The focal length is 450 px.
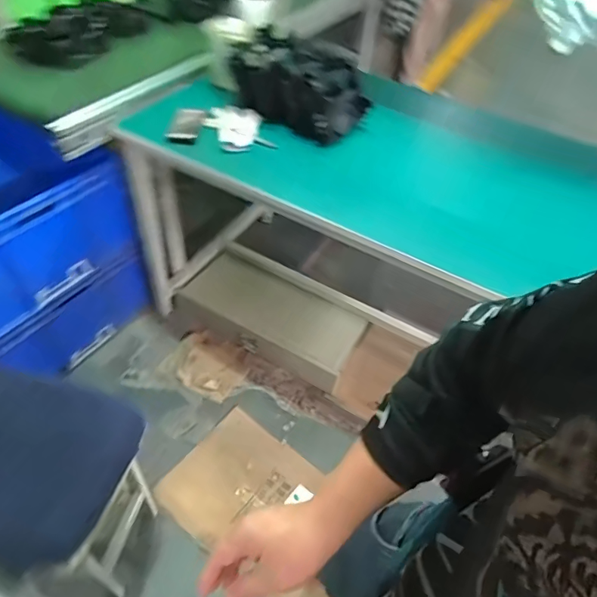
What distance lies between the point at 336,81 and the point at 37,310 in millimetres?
1167

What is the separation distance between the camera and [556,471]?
0.186m

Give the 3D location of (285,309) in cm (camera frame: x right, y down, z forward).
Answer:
(-5.2, 4.3, 176.0)

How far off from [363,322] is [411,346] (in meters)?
0.237

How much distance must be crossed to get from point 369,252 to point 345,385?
2.363 ft

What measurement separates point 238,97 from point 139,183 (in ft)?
1.339

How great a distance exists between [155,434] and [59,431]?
2.100 feet

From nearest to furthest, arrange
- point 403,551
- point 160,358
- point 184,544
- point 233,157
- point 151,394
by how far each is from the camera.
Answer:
point 403,551
point 233,157
point 184,544
point 151,394
point 160,358

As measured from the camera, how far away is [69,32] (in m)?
1.337

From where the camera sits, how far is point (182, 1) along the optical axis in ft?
5.429

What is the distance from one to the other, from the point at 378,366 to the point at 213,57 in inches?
46.69

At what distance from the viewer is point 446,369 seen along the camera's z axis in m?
0.370

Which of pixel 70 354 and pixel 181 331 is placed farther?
pixel 181 331

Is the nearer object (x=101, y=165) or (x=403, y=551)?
(x=403, y=551)

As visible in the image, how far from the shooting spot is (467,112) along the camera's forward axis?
1449mm

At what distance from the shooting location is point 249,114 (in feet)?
4.245

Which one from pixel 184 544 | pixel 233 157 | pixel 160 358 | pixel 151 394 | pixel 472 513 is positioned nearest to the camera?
pixel 472 513

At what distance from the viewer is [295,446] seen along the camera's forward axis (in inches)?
62.06

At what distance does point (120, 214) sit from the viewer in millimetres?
1519

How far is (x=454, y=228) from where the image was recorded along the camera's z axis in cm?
188.4

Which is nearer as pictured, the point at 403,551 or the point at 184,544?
the point at 403,551

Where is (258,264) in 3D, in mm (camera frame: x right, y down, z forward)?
(-174, -148, 1933)

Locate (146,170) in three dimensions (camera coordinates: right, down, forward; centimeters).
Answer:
(-47.1, -39.6, 138.6)
